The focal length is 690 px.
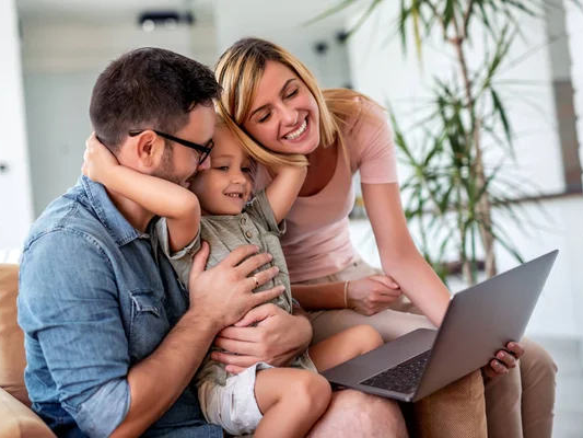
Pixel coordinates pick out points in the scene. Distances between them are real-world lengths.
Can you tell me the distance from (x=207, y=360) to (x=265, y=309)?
158mm

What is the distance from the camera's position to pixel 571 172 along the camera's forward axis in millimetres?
4470

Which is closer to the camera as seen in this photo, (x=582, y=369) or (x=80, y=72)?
(x=582, y=369)

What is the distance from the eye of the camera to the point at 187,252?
1.39 m

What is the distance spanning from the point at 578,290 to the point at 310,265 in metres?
2.64

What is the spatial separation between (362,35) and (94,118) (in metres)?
4.96

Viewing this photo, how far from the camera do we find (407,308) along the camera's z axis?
6.47 ft

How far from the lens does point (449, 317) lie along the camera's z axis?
1109mm

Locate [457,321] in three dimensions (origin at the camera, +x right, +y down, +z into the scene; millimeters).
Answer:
(278, 171, 1146)

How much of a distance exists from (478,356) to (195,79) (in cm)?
77

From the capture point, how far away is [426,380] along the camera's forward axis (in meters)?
1.17

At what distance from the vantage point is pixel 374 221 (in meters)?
1.86

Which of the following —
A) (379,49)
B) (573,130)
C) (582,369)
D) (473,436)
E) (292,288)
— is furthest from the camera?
(379,49)

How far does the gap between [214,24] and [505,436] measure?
17.5 ft

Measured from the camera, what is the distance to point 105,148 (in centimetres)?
132

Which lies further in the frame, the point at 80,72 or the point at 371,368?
the point at 80,72

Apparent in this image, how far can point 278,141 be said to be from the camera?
5.43 ft

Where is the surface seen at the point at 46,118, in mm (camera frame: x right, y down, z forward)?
(-2175, -888, 6110)

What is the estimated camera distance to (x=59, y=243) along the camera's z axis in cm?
117

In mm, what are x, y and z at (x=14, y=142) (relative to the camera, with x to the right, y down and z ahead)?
(-2060, -566, 5125)

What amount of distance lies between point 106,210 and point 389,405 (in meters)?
0.64

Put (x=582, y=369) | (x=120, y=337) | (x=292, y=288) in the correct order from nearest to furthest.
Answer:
(x=120, y=337) < (x=292, y=288) < (x=582, y=369)

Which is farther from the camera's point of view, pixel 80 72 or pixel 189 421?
pixel 80 72
